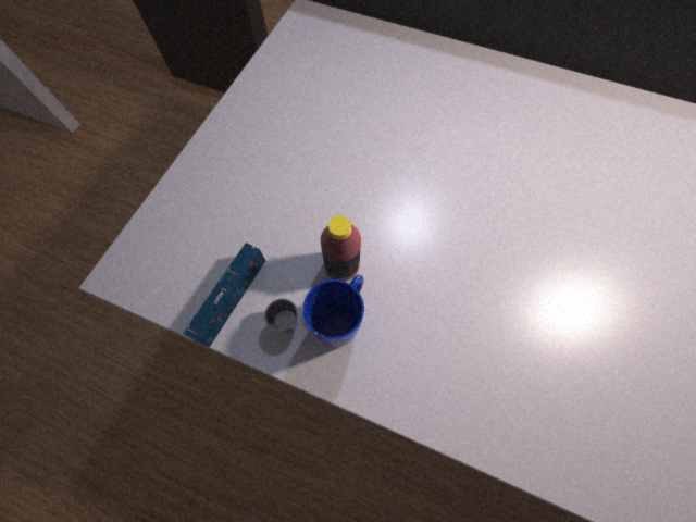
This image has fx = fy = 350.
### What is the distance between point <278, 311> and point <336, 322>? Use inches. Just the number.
4

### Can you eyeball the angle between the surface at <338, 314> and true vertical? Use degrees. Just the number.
89

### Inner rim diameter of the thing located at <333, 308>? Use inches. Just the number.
3

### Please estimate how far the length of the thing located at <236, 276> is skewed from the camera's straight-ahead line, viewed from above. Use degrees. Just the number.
27

